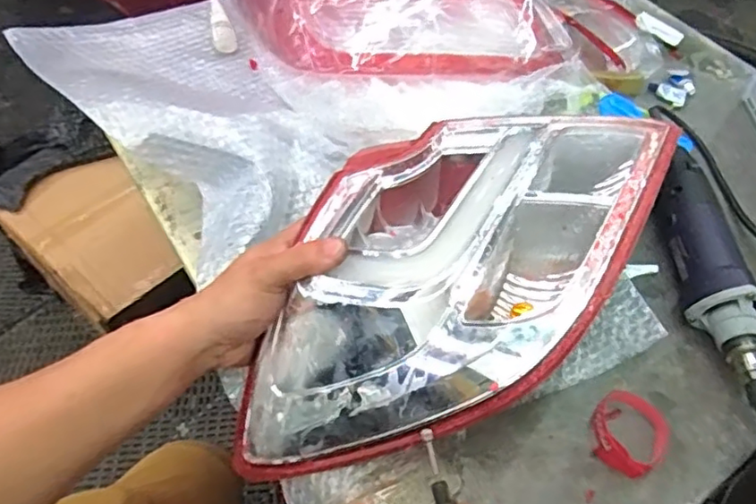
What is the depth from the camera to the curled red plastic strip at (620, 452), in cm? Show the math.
Opposite edges: (629, 392), (629, 478)
Real size parallel to the image plane ≈ 6.5 cm
Size in the image = 478 − 392 = 86 px
Focal length ≈ 610 px
Depth = focal length × real size ÷ size in the image = 610 × 6.5 ÷ 86 = 46.1 cm
